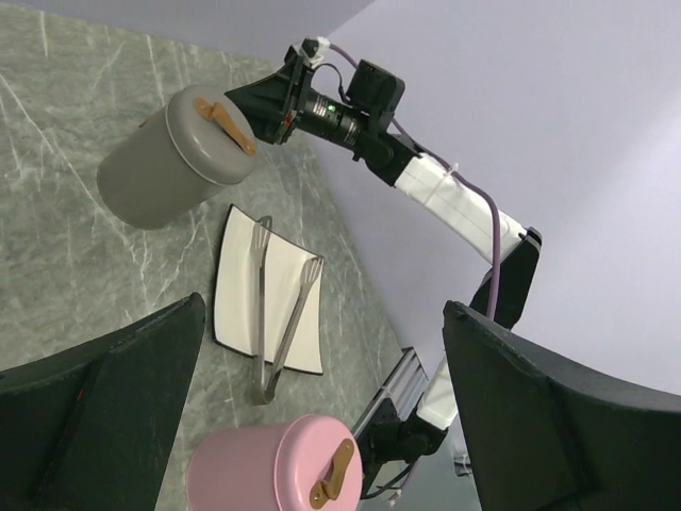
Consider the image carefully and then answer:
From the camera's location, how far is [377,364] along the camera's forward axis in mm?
840

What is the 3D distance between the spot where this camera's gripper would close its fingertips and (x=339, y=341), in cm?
62.8

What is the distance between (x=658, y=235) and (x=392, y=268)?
0.500 meters

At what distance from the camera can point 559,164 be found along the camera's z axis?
0.751 metres

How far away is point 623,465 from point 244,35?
837 millimetres

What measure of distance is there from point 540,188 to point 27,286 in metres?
0.791

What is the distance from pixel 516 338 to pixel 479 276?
80.5 centimetres

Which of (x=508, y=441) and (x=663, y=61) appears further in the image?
(x=663, y=61)

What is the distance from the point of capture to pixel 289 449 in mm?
384

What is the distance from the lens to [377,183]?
919 millimetres

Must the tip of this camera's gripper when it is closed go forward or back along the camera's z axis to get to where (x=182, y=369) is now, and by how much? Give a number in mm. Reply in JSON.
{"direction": "back", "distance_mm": 20}

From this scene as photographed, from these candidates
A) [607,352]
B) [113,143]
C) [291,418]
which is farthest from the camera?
[607,352]

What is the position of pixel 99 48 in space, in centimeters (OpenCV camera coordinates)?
(-31.3, -27.4, 53.8)

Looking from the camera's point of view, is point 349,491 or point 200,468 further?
point 200,468

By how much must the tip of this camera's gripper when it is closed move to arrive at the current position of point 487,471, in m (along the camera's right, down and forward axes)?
(0.043, 0.036, -0.045)

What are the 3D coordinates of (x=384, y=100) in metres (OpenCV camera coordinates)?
(0.061, -0.211, 0.557)

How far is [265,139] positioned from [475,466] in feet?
1.787

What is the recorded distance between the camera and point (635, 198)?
0.712m

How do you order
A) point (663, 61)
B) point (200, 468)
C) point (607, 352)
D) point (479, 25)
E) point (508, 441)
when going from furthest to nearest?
point (607, 352) > point (479, 25) > point (663, 61) > point (200, 468) > point (508, 441)

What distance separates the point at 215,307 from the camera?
0.533 meters

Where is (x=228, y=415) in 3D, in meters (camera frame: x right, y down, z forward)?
(-0.139, 0.197, 0.520)

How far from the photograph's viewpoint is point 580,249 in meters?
0.773

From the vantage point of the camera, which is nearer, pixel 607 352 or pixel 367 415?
pixel 367 415

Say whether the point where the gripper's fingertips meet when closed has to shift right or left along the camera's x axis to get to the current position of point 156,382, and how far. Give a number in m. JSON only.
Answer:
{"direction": "left", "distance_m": 0.043}

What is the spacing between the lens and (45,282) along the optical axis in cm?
40.1

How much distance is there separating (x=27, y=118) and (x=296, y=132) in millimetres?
514

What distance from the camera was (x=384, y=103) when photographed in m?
0.557
